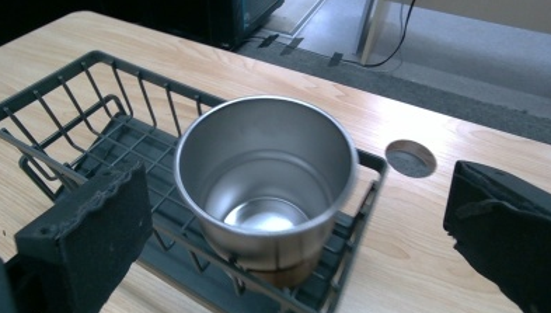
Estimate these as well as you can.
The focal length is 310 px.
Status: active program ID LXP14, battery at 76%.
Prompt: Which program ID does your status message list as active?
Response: The active program ID is LXP14.

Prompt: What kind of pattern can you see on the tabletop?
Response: The tabletop has a light wood-grain pattern.

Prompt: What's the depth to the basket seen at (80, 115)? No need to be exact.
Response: The distance from the camera to the basket seen at (80, 115) is 0.24 meters.

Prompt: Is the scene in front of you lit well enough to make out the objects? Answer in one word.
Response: Yes

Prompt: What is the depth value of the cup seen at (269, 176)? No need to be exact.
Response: Seen from the camera, the cup seen at (269, 176) lies at a depth of 0.18 meters.

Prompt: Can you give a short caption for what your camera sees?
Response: A shiny metal cup sits in a dark wire rack on a wooden table, between two dark gripper fingers.

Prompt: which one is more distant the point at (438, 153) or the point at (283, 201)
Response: Between the point at (438, 153) and the point at (283, 201), the more distant from the lens is the point at (438, 153).

